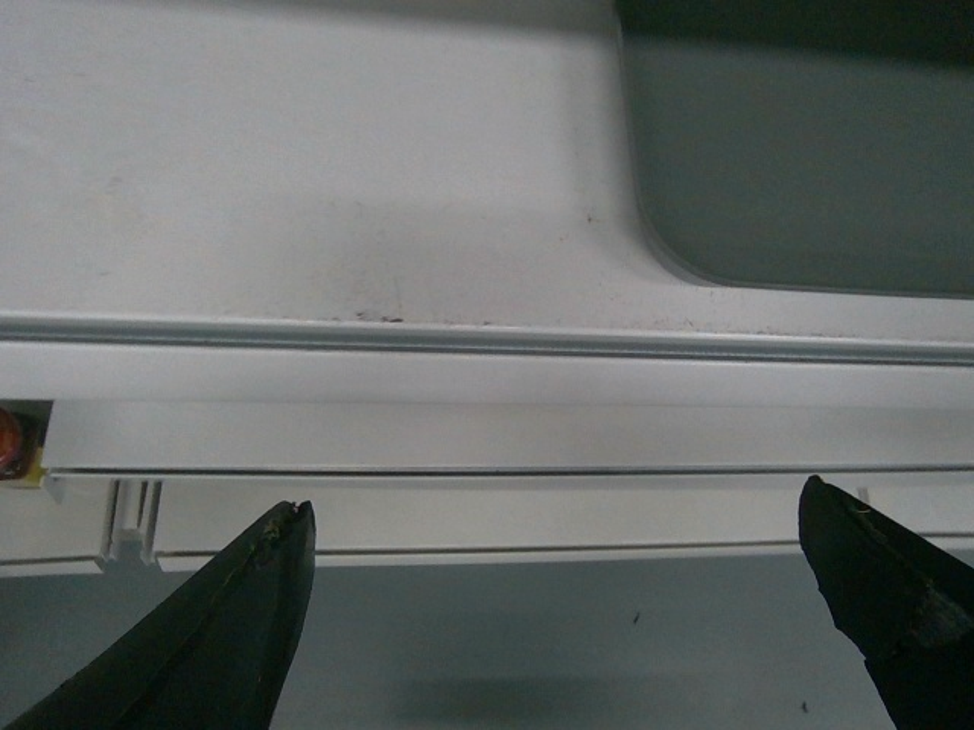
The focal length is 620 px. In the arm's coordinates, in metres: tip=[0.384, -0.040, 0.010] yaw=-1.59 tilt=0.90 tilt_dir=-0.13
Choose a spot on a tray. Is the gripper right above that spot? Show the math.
Tray: pixel (807, 152)
Where the gripper would land: (497, 557)
Gap right in the picture: about 0.130 m
Gap up in the picture: about 0.157 m
Picture right, in the arm's axes = (cos(yaw), sin(yaw)) = (cos(-1.59), sin(-1.59)) = (-0.019, -1.000)
Picture up, in the arm's axes = (-sin(yaw), cos(yaw)) = (1.000, -0.019)
Move = gap right * picture right + gap up * picture up = 0.130 * (-0.019, -1.000) + 0.157 * (1.000, -0.019) = (0.155, -0.133) m
Goal = tip + move = (0.384, -0.040) + (0.155, -0.133) = (0.539, -0.173) m
Distance to move = sqrt(0.155^2 + (-0.133)^2) = 0.204 m
Lined up (within 0.02 m)? 0.204 >= 0.02, so no
